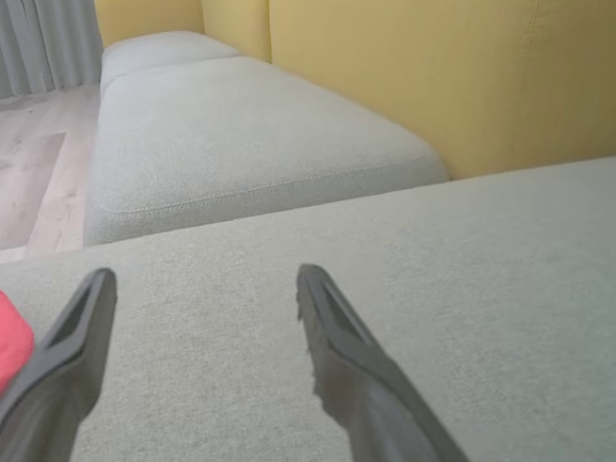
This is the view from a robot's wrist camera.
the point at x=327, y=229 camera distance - 0.450 m.
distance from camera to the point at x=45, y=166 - 1.727 m.
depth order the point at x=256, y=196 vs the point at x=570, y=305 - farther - The point at x=256, y=196.
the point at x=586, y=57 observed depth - 0.672 m.
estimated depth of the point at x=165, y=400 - 0.263 m.
